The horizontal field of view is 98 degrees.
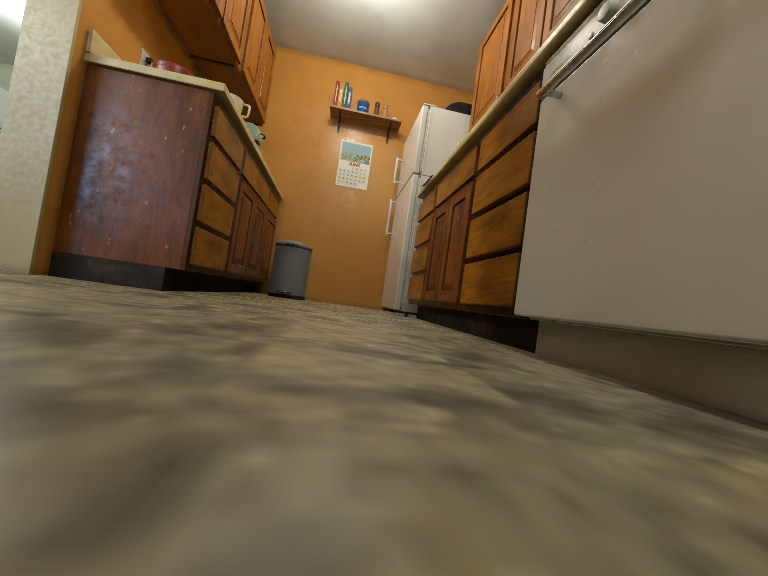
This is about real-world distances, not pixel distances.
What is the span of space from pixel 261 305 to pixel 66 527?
4.443ft

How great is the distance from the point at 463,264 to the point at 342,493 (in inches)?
53.85

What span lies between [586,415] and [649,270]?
0.350 m

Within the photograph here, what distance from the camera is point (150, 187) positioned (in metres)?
1.396

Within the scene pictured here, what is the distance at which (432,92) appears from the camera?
10.961 feet

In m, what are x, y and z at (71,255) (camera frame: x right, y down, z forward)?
(-1.256, -0.131, 1.348)

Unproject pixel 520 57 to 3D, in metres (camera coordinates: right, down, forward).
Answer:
(0.744, -1.257, 1.829)

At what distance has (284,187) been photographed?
311.2cm

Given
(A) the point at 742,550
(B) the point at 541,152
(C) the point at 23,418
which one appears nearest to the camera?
(A) the point at 742,550

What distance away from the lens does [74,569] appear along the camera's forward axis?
0.322 ft

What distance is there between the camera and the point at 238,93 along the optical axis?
2.495 m

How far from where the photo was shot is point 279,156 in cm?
311.0

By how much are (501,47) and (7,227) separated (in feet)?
8.716

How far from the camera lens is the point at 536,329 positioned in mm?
1016

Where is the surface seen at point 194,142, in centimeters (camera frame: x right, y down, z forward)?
(-80.5, -61.8, 142.4)

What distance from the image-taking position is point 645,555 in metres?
0.142

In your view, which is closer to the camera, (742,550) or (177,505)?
(177,505)

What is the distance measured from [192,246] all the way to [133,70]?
74.7 centimetres

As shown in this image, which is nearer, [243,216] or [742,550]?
[742,550]

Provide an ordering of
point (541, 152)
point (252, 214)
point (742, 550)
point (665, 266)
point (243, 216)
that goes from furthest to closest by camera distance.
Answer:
point (252, 214), point (243, 216), point (541, 152), point (665, 266), point (742, 550)

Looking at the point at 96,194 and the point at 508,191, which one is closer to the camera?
the point at 508,191

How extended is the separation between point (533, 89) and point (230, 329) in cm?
111.9

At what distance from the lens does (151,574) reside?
10.0cm
